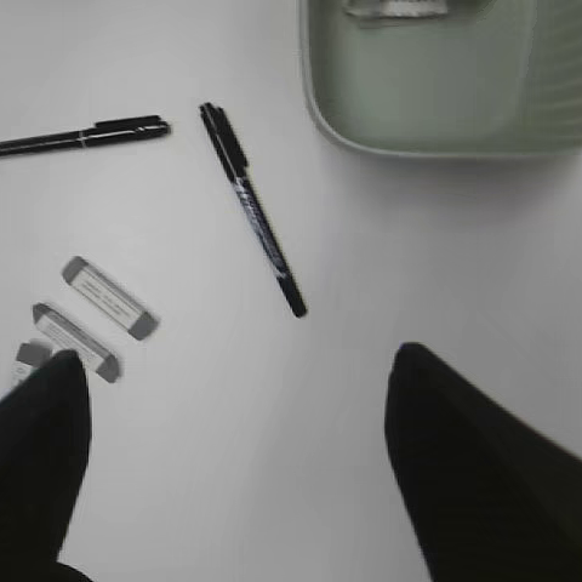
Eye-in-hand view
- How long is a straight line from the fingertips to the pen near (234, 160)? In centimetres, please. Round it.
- Around 24 cm
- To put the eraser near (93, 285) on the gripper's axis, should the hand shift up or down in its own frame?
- Down
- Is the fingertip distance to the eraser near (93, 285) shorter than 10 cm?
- No
